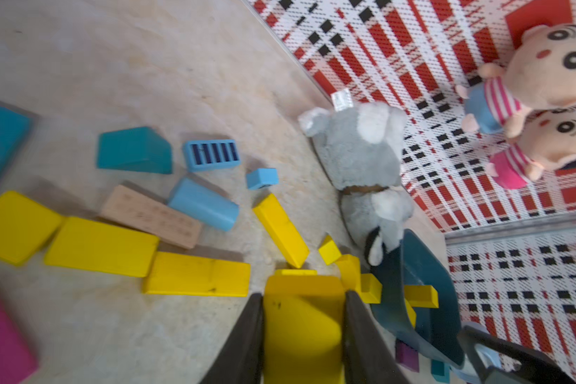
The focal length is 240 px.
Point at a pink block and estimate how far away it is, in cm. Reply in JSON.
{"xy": [405, 353], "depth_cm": 40.0}
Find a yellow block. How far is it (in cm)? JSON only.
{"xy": [92, 246], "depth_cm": 16.7}
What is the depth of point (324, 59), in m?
0.512
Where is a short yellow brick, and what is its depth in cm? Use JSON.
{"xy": [182, 274], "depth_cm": 20.1}
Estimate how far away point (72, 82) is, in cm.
20.0
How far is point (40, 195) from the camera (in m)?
0.167
